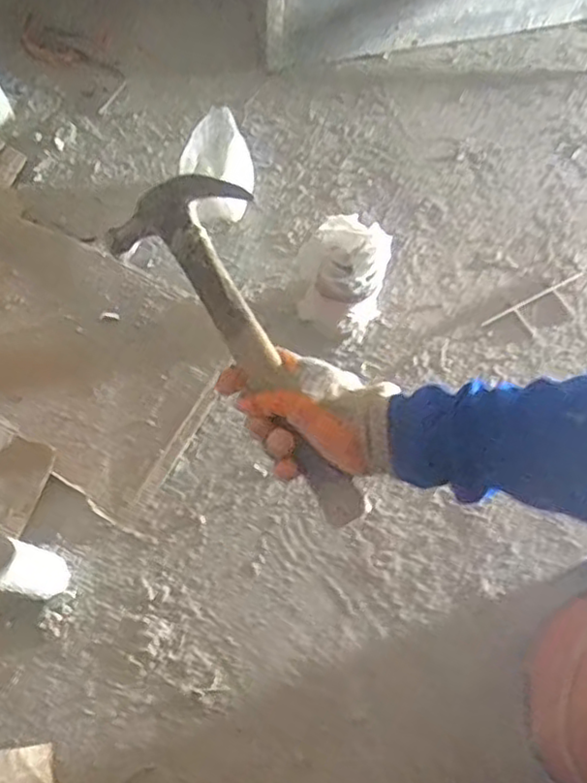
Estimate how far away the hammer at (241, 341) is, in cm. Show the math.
Edge pixels: (130, 215), (367, 508)
Real size across the view ≈ 30.4 cm
Size in the image = √((367 − 130)² + (508 − 215)²) = 377 px
Focal length ≈ 670 px
Depth = focal length × real size / size in the image = 670 × 30.4 / 377 = 54.0 cm
